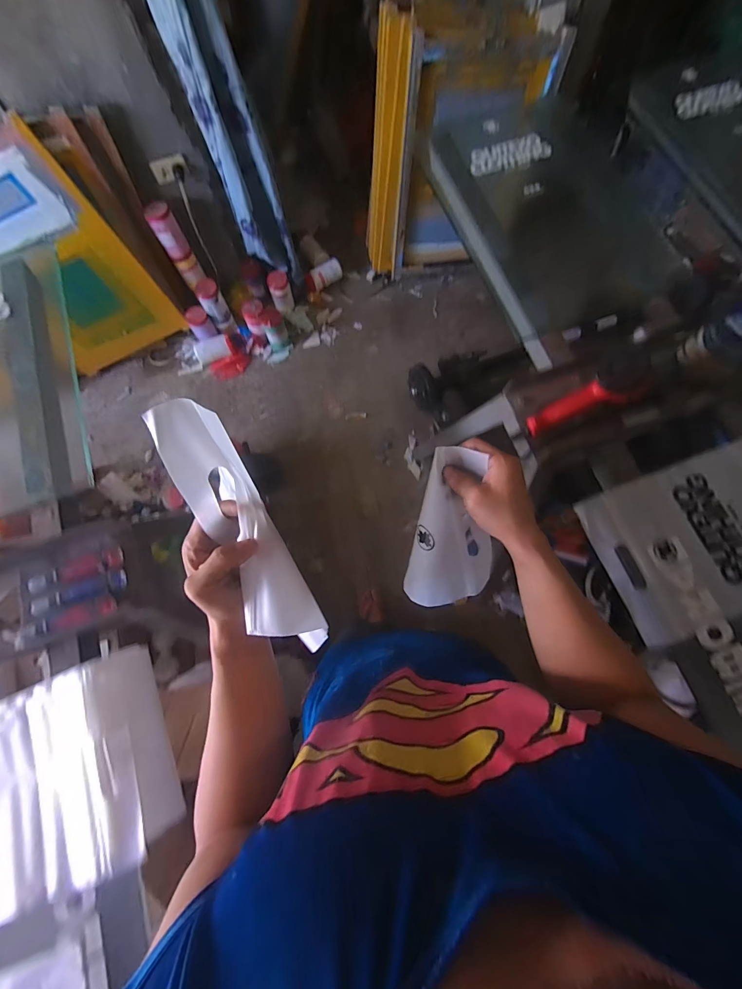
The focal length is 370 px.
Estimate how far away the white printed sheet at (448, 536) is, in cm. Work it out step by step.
Opposite edges: (472, 448), (436, 607)
Actual span ≈ 21.0 cm
Apparent span = sqrt((472 - 436)^2 + (607 - 448)^2) = 163 px
Depth = focal length * actual span / apparent span = 370 * 21.0 / 163 = 47.7 cm
